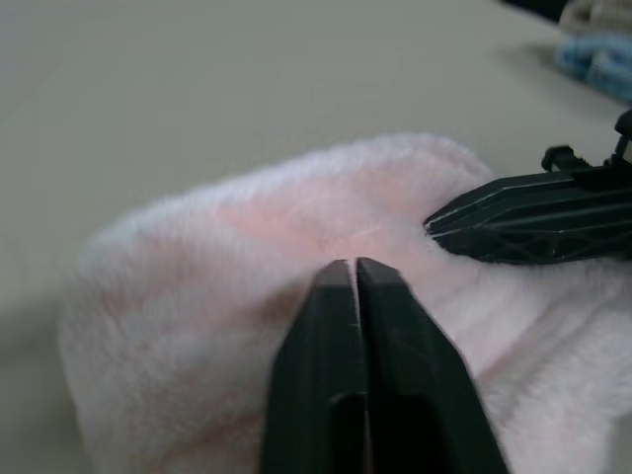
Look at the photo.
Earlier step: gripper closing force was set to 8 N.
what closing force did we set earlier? It was set to 8 N.
Which one is closer up, the point at [227, 385] or the point at [226, 233]? The nearer one is the point at [227, 385].
Length of the straight line joining the towel at pixel [238, 227] and the point at [141, 262]? It comes to 0.026 metres.
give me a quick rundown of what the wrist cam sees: A fluffy pale pink cloth lies bunched up on a plain light surface, with black gripper fingers at the bottom of the view. Another black gripper-like tool reaches in from the right and touches the cloth. Blue and beige folded fabric is partly visible in the top right corner.
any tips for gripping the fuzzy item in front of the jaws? Pinch a raised fold or edge and lift slowly, since it's soft and will deform.
Say whether the point at [254, 242] is located less than 0.3 metres from the camera that shot this. Write 1 for yes and 0 for no. 1
From this vantage point, how far off is the towel at pixel [238, 227]? The camera is 0.107 metres from the towel at pixel [238, 227].
